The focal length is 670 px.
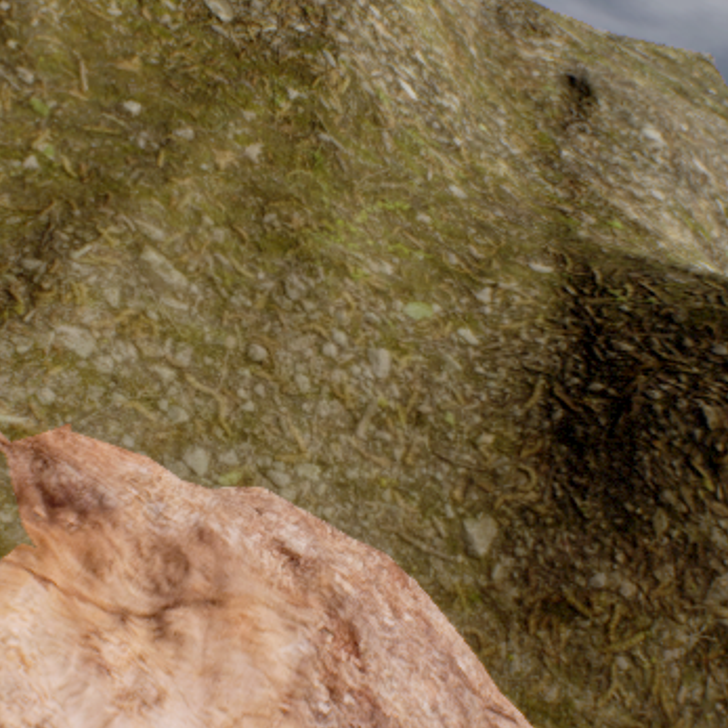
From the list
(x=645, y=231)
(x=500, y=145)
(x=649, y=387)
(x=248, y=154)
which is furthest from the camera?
(x=500, y=145)

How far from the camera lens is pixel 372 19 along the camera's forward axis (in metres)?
43.0

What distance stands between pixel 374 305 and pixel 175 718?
17.9m

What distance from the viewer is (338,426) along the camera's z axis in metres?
24.5

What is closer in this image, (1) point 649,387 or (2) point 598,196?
(1) point 649,387

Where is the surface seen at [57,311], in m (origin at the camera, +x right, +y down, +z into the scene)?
(-10.39, -1.76, 21.67)

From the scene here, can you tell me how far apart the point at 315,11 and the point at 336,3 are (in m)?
2.15

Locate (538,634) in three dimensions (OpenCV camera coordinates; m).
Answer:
(5.57, 8.88, 22.53)

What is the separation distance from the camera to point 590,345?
98.2 ft

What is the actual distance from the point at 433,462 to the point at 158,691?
12.8 meters

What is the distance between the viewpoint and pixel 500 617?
22.5 metres

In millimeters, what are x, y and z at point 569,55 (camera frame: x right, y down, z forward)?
(17740, -27163, 62675)

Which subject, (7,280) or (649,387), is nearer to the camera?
(7,280)

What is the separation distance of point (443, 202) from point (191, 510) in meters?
23.3

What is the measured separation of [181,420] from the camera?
71.0 ft

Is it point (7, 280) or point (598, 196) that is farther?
point (598, 196)

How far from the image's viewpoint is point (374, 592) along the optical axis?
65.5 feet

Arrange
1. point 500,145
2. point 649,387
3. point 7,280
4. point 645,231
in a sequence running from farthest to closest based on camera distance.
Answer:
point 500,145, point 645,231, point 649,387, point 7,280

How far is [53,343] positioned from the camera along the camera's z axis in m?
20.8

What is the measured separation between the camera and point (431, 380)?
89.9ft

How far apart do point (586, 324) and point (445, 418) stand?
872cm

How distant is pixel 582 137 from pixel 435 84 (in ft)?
43.6

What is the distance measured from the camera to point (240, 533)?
1929cm
